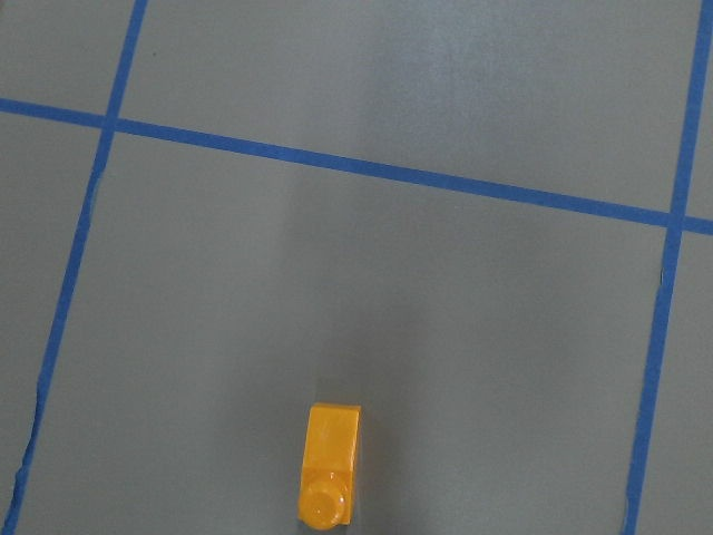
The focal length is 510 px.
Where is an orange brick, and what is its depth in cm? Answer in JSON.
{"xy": [330, 464], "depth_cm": 31.2}
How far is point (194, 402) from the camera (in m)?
0.35
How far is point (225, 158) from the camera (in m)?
0.37
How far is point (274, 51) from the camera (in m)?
0.37
